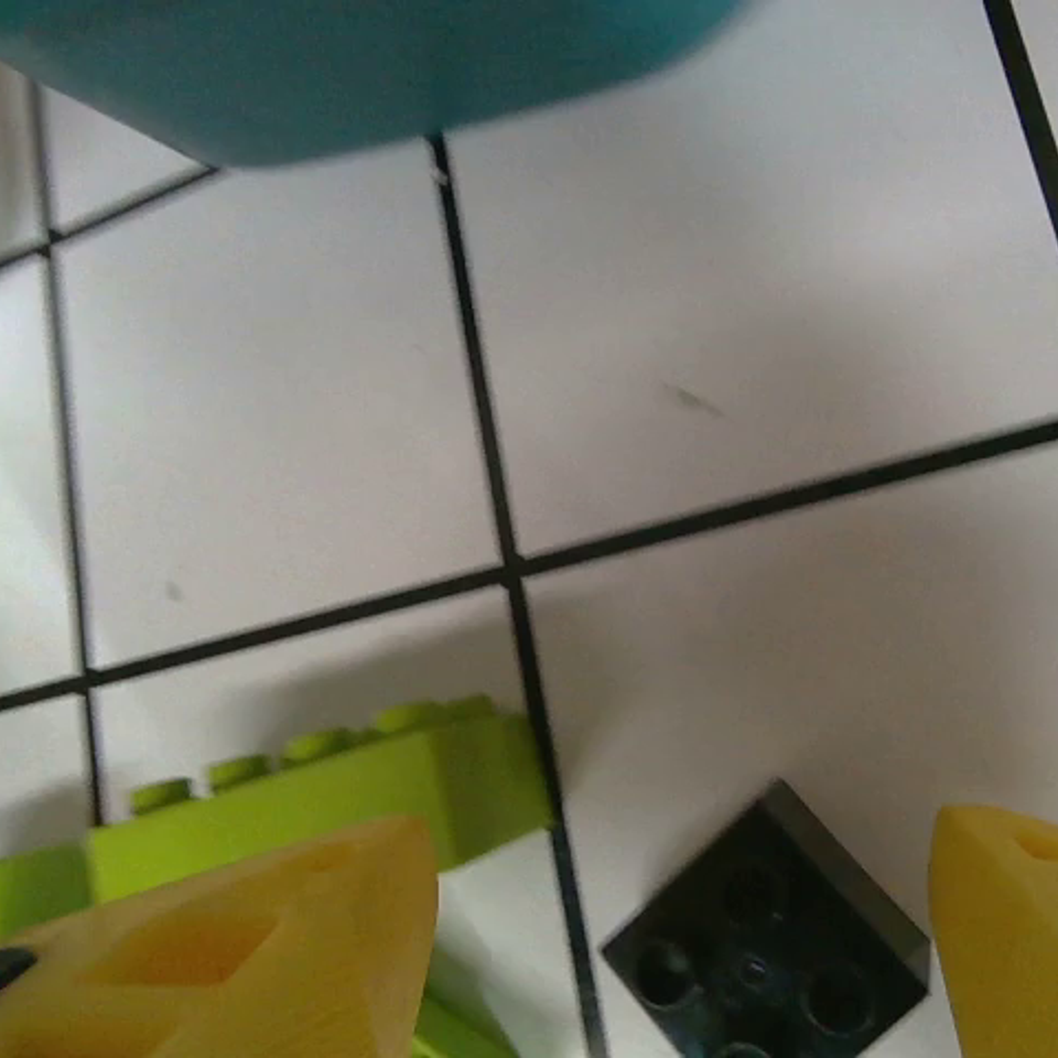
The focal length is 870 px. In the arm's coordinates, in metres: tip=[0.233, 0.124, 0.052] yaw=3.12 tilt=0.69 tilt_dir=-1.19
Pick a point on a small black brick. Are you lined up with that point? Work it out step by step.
Small black brick: at (765, 940)
Spot straight below the gripper: (734, 821)
Offset right in the picture ≈ 0.003 m
Offset up in the picture ≈ -0.015 m
Picture right, in the arm's axes = (cos(yaw), sin(yaw)) = (cos(3.12), sin(3.12)) = (-1.000, 0.022)
Picture up, in the arm's axes = (-sin(yaw), cos(yaw)) = (-0.022, -1.000)
Move = offset right × picture right + offset up × picture up = 0.003 × (-1.000, 0.022) + (-0.015) × (-0.022, -1.000) = (-0.003, 0.015) m
New position = tip + move = (0.233, 0.124) + (-0.003, 0.015) = (0.230, 0.139) m
Distance to move = √((-0.003)² + 0.015²) = 0.015 m
Lined up (within 0.02 m)? 0.015 < 0.02, so yes
